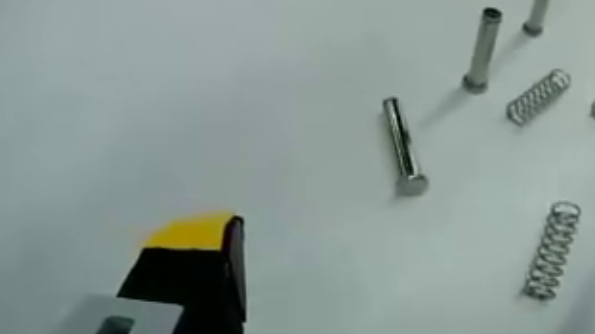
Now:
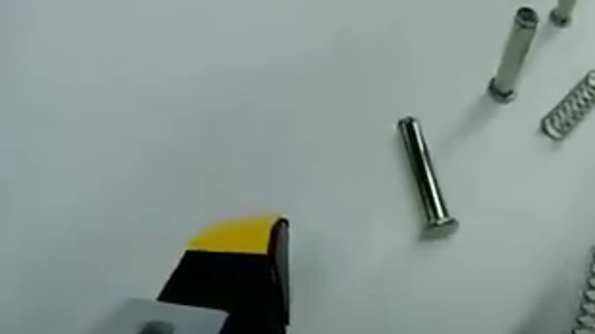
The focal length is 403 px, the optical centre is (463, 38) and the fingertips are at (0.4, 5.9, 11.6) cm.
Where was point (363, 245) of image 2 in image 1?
[345, 199]
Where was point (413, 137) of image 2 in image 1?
[396, 112]
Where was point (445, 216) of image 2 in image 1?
[417, 173]
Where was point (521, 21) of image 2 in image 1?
[487, 18]
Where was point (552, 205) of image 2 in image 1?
[513, 177]
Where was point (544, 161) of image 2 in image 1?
[508, 142]
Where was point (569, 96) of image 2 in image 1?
[533, 89]
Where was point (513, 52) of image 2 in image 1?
[483, 47]
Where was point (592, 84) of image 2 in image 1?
[554, 81]
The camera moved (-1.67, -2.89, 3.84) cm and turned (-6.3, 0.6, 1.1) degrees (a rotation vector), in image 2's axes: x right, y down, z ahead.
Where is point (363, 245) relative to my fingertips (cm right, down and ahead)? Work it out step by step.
Match in image 1: (345, 199)
Lens distortion: too large to triangulate
Depth by eye ≈ 15.6 cm
Right of the camera ≈ -4.4 cm
Down from the camera ≈ 9.0 cm
From the fingertips = (right, down, depth) - fingertips = (-4.4, 9.0, 15.6) - (0.4, 5.9, 11.6) = (-4.8, 3.1, 4.0) cm
Would the fingertips close on that exact spot? no
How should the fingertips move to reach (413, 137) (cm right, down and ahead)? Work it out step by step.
Match in image 1: (396, 112)
Lens distortion: small
Corrected for the turn = (396, 112) rotated by (6.3, -0.6, -1.1) degrees = (394, 68)
Disparity in y = 68 - 137 = -69 px
Pixels from centre = 68 - 38 = 30 px
Depth = (focal length · move down - pixels from centre · move ahead) / disparity = (403 · (-2.89) - 30 · 3.84) / (-69) = (-1164.67 - 115.2) / (-69) = -1279.87 / (-69) = 18.5 cm
Right of the camera ≈ -2.4 cm
Down from the camera ≈ 4.7 cm
From the fingertips = (right, down, depth) - fingertips = (-2.4, 4.7, 18.5) - (0.4, 5.9, 11.6) = (-2.8, -1.2, 6.9) cm
Would the fingertips close on that exact spot? no
